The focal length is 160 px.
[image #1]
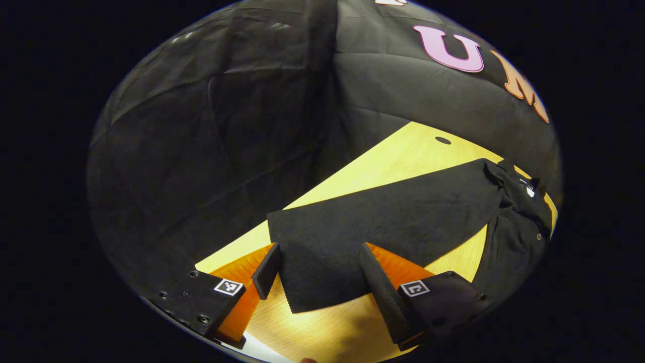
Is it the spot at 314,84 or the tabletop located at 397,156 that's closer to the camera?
tabletop located at 397,156

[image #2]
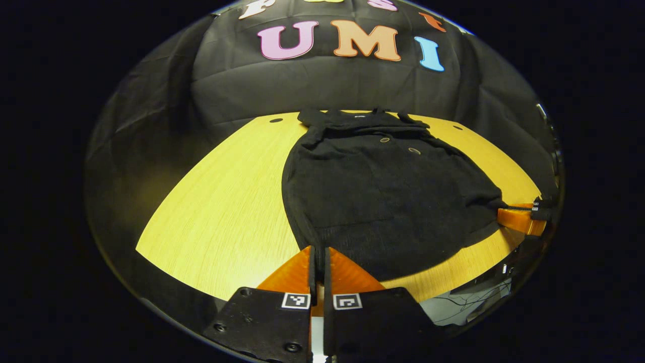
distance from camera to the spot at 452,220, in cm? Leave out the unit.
13

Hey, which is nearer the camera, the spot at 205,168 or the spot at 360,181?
spot at 360,181

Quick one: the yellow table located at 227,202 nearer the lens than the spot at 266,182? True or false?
true

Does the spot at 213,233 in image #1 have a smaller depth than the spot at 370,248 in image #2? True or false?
false

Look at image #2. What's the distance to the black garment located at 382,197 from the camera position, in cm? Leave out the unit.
17

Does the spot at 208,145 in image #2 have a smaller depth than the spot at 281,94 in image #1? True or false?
false

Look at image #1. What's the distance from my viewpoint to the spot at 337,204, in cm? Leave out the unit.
18

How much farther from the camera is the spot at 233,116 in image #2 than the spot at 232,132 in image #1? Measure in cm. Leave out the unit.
29

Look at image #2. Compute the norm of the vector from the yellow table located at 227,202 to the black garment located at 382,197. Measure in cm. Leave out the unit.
19

